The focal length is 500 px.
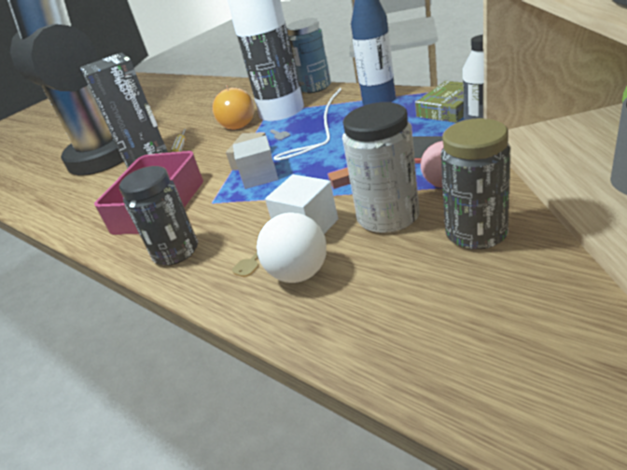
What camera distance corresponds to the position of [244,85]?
3.715 ft

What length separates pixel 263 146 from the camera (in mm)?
719

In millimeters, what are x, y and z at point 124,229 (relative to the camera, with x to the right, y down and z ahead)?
(-267, -7, 696)

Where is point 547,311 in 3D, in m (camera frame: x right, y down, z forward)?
(0.204, 0.067, 0.450)

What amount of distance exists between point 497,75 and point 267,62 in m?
0.389

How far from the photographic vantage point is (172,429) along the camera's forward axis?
1.476 m

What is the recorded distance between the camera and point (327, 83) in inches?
39.28

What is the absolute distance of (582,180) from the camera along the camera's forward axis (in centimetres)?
57.5

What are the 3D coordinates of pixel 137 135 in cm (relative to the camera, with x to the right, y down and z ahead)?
(-28.6, -16.1, 80.0)

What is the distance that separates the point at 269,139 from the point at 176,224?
324mm

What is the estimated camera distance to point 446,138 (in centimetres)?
48.1

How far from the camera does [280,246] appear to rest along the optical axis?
500mm

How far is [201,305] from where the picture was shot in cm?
54.6

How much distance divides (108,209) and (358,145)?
0.368 metres

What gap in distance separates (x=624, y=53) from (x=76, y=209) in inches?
32.15

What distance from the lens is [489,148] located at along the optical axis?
1.509 feet

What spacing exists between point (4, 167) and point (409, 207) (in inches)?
35.28

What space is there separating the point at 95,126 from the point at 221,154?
24.3cm
